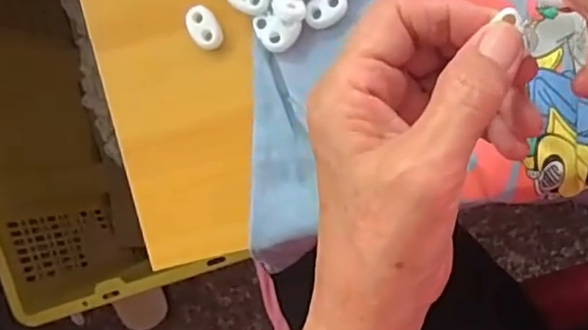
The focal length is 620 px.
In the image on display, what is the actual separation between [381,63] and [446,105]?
33mm

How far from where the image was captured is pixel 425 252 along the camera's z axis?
0.674 ft

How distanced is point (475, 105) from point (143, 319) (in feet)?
2.65

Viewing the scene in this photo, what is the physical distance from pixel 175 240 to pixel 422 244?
18.7cm

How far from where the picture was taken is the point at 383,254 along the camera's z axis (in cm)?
20.7

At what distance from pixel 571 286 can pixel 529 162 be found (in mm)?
242

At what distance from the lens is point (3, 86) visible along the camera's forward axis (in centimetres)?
77.0

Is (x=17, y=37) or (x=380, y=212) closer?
(x=380, y=212)

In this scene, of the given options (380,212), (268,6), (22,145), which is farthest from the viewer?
(22,145)

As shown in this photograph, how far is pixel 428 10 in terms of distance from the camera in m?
0.22

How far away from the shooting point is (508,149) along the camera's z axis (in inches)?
9.23

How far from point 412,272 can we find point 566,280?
339 millimetres

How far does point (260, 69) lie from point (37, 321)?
51.1 centimetres

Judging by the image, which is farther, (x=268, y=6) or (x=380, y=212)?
(x=268, y=6)

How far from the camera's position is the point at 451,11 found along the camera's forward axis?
0.22 meters

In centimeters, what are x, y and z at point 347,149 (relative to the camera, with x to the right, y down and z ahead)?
(1.9, -0.5, 21.5)

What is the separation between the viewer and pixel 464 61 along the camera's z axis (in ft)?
0.68

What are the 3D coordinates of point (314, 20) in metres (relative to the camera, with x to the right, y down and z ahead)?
(0.012, -0.072, 0.319)

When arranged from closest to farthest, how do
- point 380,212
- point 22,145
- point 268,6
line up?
point 380,212, point 268,6, point 22,145

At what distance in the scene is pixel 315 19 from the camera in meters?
0.32

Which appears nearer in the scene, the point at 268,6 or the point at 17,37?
the point at 268,6

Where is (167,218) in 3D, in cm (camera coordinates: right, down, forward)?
(-6.6, 3.0, 35.7)

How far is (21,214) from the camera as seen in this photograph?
2.495ft
